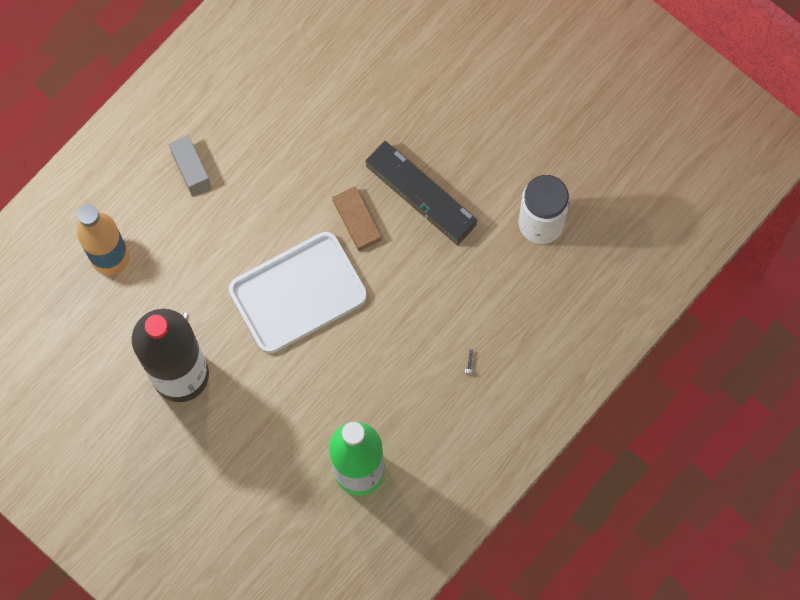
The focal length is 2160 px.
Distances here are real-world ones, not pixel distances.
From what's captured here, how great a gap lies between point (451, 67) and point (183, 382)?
676 millimetres

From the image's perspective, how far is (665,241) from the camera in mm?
3338

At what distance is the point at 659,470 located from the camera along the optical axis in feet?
13.358

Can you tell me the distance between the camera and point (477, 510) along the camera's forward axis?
3.236 m

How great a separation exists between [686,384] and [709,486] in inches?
7.85

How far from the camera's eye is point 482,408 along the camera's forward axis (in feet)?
10.745

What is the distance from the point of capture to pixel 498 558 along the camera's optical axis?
13.233 ft

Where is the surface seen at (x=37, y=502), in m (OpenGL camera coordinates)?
(-0.544, -0.304, -3.246)

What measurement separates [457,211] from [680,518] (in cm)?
101.1

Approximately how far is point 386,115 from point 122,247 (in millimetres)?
467

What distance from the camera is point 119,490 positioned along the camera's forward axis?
3249 mm

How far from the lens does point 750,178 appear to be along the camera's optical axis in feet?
11.029

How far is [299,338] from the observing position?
3.299 m

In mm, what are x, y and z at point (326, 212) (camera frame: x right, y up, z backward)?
(-114, 136, -3355)

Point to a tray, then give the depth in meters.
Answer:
[297,292], 3.320 meters

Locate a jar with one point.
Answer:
[544, 209]
